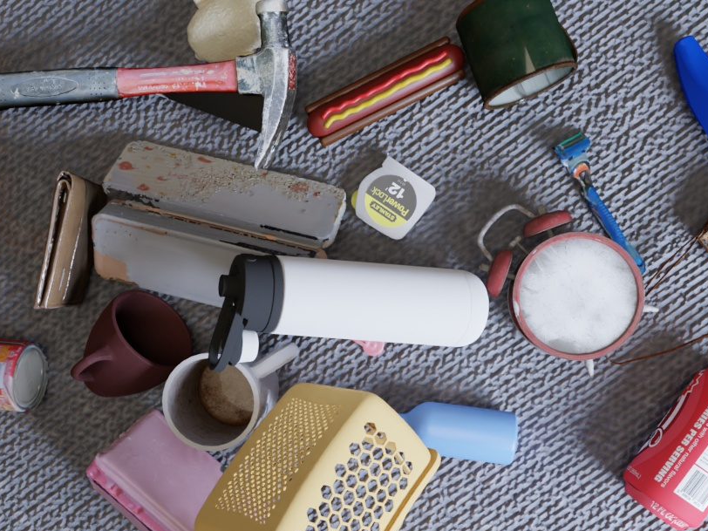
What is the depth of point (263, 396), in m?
0.675
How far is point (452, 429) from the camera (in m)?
0.704
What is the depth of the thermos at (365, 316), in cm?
67.9
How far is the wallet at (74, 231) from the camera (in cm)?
72.4
